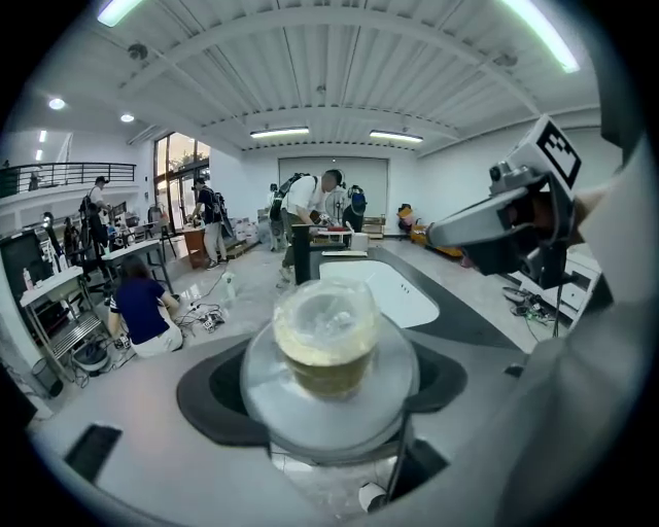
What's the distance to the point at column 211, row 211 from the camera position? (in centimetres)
Maybe 223.8 cm.

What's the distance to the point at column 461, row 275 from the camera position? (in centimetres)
Maybe 211.6 cm.

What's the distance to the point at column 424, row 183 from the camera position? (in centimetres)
Maybe 397.4 cm.

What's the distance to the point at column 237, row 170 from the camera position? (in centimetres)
Maybe 388.8 cm.

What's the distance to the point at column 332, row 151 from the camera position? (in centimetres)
Maybe 405.0 cm.

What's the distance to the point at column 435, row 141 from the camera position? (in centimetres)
Maybe 300.3 cm.

